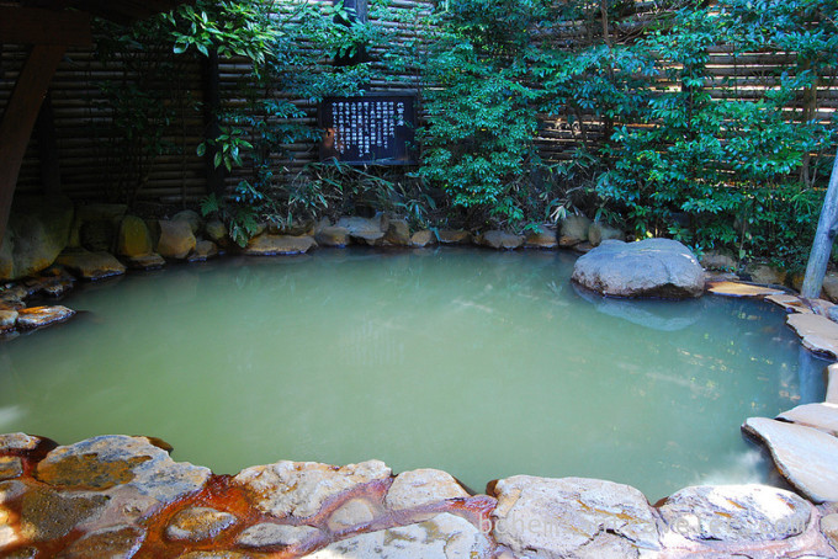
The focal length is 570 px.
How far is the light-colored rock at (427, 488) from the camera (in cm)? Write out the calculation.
Edge pixels: (385, 504), (465, 489)
Real size: about 31.9 cm
Size in pixels = sqrt((465 - 385)^2 + (504 - 489)^2) = 81 px
Distance = focal length * real size / size in pixels = 570 * 31.9 / 81 = 224.5 cm
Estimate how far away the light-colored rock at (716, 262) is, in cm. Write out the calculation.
Edge pixels: (700, 259), (737, 263)
Real size: about 38.1 cm
Size in pixels = sqrt((737 - 700)^2 + (263 - 259)^2) = 37 px
Distance = focal length * real size / size in pixels = 570 * 38.1 / 37 = 586.9 cm
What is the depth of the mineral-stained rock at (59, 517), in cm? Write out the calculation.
Edge pixels: (23, 496), (104, 506)
Real size: about 29.6 cm
Size in pixels = sqrt((104 - 23)^2 + (506 - 496)^2) = 82 px
Distance = focal length * real size / size in pixels = 570 * 29.6 / 82 = 205.8 cm
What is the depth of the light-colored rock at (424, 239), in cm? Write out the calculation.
Edge pixels: (409, 242), (435, 234)
Real size: about 33.4 cm
Size in pixels = sqrt((435 - 409)^2 + (242 - 234)^2) = 27 px
Distance = focal length * real size / size in pixels = 570 * 33.4 / 27 = 705.1 cm
